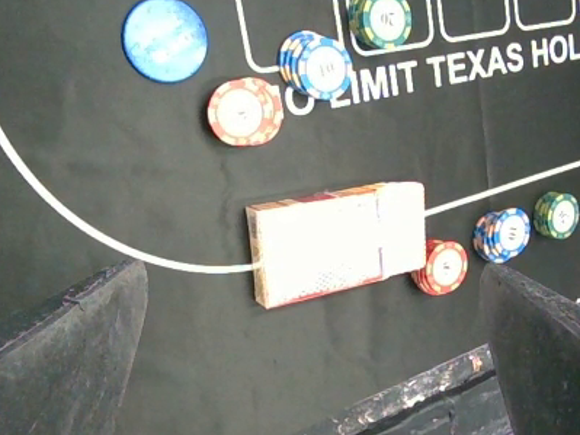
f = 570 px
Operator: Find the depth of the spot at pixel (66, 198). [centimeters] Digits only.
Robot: 32.9
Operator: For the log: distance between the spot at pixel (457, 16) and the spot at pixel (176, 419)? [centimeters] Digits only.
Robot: 35.2
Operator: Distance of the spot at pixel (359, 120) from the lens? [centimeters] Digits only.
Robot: 40.2
